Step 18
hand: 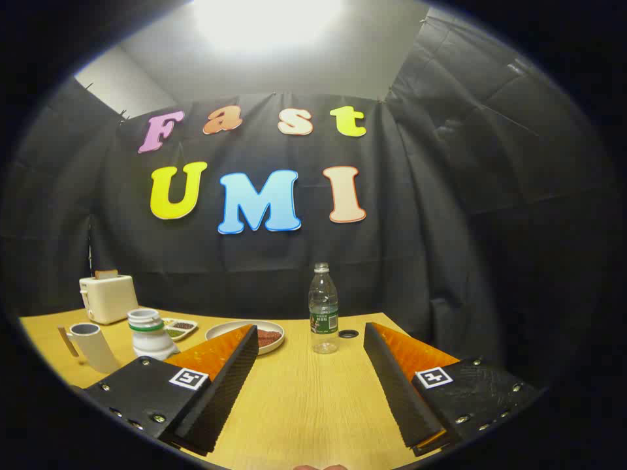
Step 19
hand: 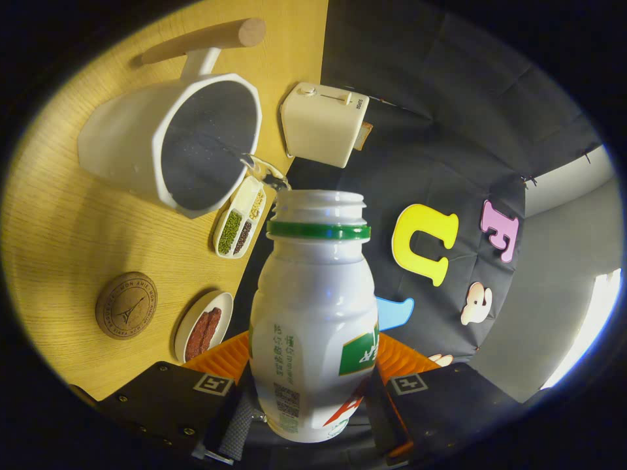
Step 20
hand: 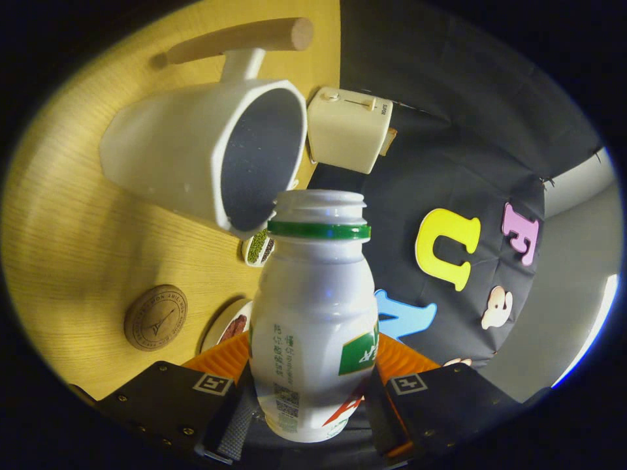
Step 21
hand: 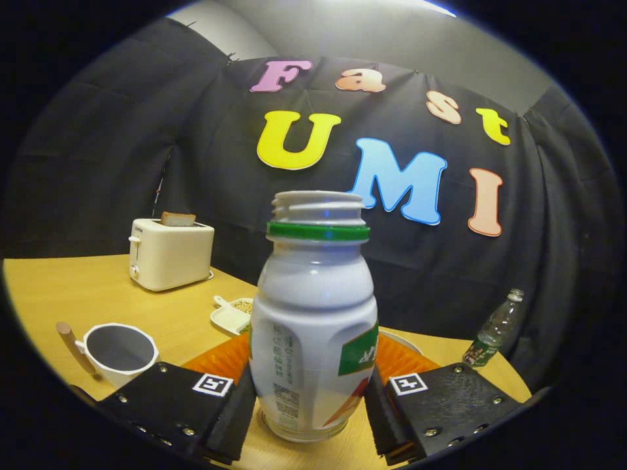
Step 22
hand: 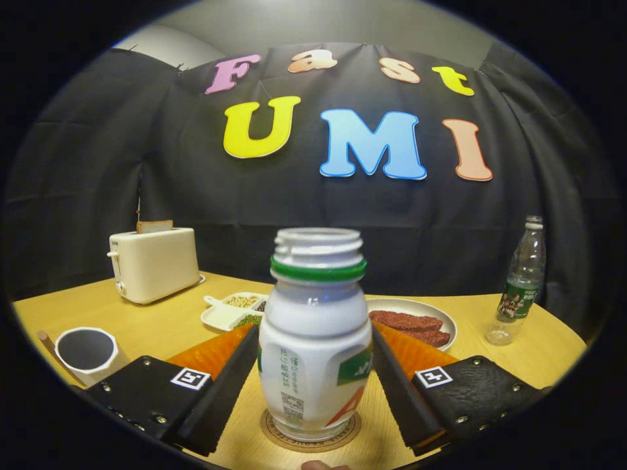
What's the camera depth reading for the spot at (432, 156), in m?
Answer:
0.532 m
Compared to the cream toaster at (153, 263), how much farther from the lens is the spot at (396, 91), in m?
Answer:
0.194 m
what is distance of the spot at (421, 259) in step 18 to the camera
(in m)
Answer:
0.814 m
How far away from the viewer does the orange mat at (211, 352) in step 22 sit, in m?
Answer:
0.087 m
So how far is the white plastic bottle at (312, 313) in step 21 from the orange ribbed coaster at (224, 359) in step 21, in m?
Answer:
0.064 m
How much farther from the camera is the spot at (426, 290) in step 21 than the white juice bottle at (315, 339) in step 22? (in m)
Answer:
0.512 m
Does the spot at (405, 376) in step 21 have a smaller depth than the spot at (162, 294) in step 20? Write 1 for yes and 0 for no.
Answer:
1
